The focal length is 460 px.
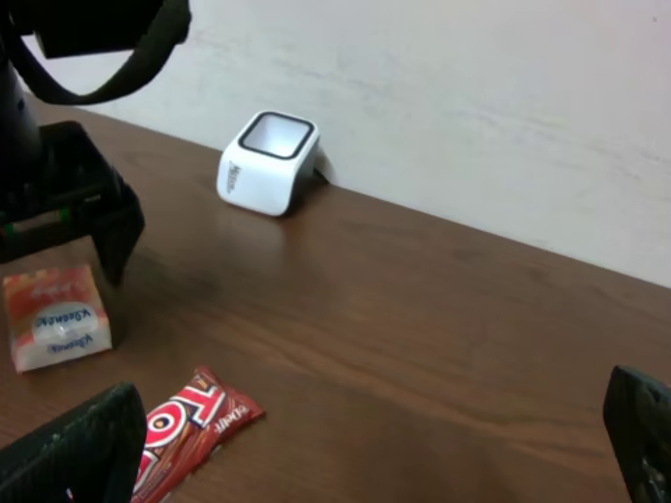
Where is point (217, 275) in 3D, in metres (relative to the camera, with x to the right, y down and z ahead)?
(-0.103, 0.021, 0.407)

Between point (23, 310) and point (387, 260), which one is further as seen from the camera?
point (387, 260)

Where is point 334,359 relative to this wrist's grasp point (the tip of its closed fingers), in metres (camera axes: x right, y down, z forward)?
(-0.006, 0.047, 0.249)

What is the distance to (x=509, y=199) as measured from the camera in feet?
1.841

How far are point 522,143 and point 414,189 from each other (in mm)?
145

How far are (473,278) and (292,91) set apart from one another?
336mm

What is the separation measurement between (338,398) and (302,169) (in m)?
0.271

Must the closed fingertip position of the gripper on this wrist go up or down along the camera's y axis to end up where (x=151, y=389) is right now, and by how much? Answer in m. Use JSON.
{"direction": "down", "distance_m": 0.053}

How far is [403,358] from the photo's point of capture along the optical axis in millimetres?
356

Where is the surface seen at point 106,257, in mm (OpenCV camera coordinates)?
(-134, 4, 275)

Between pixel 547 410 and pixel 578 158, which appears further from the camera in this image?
pixel 578 158

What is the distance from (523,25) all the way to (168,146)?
475 millimetres

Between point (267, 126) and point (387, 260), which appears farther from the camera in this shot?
point (267, 126)

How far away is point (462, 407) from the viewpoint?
323mm

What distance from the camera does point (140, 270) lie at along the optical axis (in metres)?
0.396

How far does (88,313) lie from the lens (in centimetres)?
30.6

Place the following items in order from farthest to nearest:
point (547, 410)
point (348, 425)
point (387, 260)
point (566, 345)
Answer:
point (387, 260) → point (566, 345) → point (547, 410) → point (348, 425)

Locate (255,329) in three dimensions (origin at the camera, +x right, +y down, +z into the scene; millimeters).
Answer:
(-62, 60, 359)

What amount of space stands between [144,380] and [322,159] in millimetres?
401

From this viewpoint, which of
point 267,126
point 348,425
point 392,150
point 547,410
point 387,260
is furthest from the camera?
point 392,150

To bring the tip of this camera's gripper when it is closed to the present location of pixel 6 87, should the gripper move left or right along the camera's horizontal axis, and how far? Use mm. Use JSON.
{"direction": "left", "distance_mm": 140}

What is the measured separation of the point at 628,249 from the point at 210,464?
0.532m

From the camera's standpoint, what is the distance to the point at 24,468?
2.59 inches

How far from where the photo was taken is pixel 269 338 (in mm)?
351

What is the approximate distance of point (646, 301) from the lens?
19.82 inches

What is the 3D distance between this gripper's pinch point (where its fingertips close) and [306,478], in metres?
0.192

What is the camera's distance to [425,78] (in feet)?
1.752
